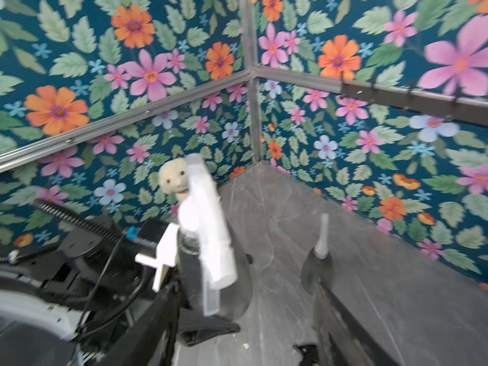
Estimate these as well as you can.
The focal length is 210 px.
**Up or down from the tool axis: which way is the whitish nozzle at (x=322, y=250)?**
down

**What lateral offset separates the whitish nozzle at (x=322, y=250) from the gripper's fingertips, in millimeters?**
right: 182 millimeters

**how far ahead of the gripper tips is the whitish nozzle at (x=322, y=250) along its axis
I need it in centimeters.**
28.1 centimeters

